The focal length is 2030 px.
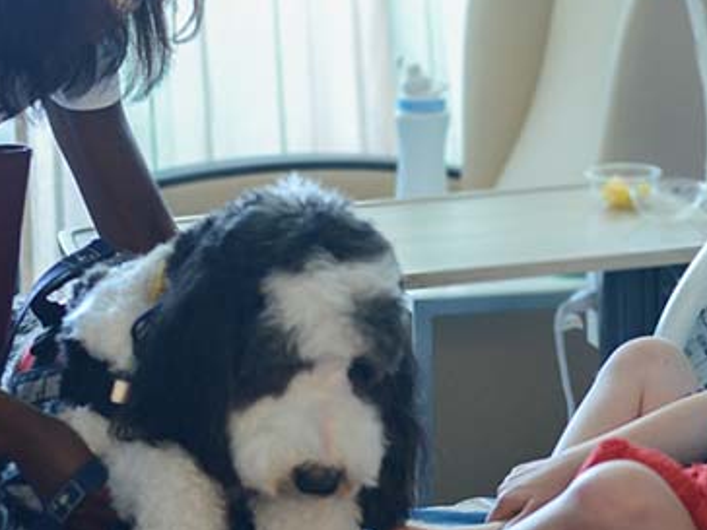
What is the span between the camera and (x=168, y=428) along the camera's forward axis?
1708 mm

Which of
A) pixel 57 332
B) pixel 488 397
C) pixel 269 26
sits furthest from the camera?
pixel 269 26

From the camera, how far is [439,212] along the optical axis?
2838 millimetres

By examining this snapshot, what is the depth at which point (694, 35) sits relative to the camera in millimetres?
2993

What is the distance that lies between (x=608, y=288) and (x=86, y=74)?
0.99 meters

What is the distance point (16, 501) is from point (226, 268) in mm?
382

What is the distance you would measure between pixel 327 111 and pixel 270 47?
0.18 metres

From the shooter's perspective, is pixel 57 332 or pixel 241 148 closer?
pixel 57 332

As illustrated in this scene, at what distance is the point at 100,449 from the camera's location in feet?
5.77

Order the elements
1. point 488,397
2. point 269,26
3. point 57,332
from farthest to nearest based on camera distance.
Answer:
point 269,26, point 488,397, point 57,332

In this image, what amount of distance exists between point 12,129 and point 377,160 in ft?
2.42

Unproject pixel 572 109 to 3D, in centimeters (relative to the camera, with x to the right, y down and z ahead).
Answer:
(37, -26, 339)

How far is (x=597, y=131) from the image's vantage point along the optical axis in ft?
10.8

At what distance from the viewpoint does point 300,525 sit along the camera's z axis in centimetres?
170

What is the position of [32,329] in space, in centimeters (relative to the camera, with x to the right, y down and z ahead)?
(-31, 6, 195)

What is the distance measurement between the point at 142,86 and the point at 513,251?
0.76 meters

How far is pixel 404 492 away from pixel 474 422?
1.24m

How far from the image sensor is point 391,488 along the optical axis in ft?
5.71

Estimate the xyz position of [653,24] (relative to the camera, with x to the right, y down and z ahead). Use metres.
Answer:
(0.48, -0.38, 3.20)

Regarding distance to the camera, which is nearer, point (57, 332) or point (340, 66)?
point (57, 332)

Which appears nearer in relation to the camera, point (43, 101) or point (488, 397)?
point (43, 101)

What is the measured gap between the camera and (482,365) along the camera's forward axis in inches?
117

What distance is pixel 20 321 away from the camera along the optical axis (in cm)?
199
